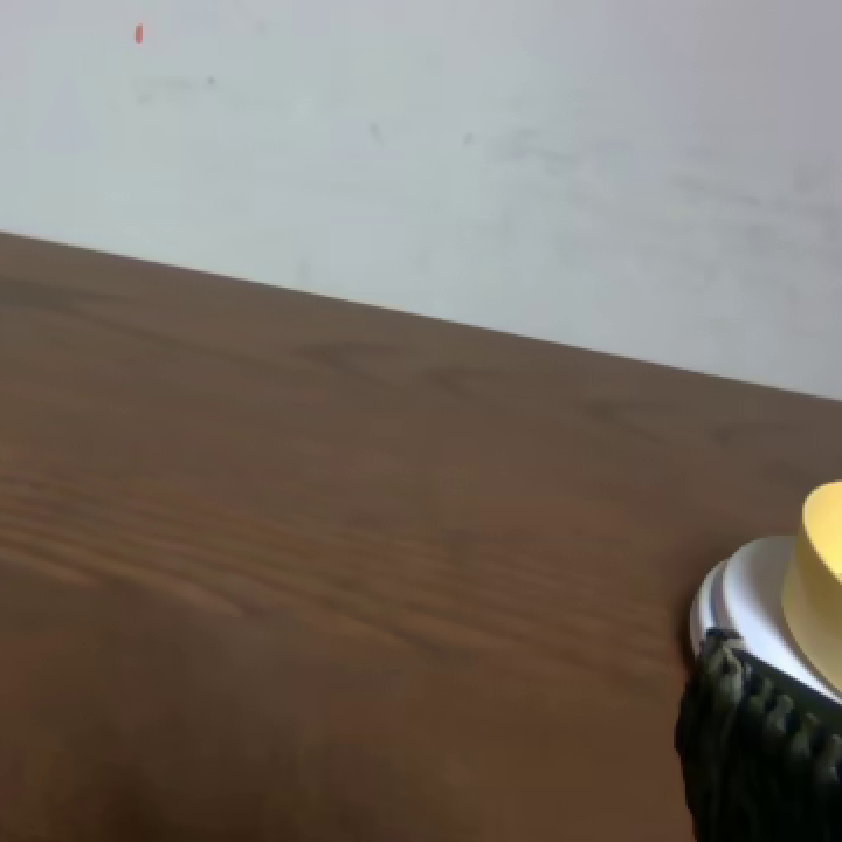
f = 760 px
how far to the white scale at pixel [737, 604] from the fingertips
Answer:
28.0 cm
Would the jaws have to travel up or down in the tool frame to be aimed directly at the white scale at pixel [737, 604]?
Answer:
down
